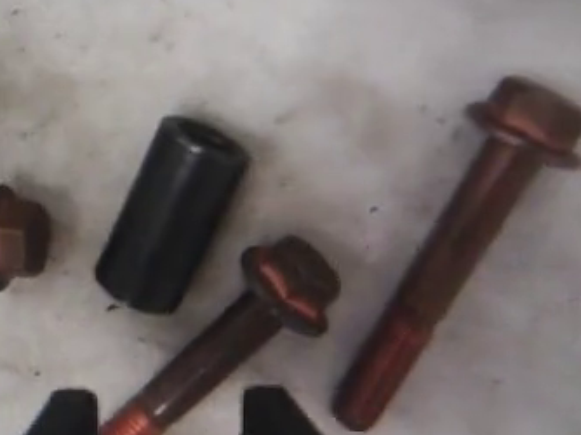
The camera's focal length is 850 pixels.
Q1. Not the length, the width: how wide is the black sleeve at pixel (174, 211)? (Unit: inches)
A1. The black sleeve at pixel (174, 211): about 0.7 in.

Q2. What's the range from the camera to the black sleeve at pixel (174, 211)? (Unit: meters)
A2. It's roughly 0.150 m from the lens.

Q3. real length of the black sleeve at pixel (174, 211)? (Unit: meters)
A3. It comes to about 0.037 m.

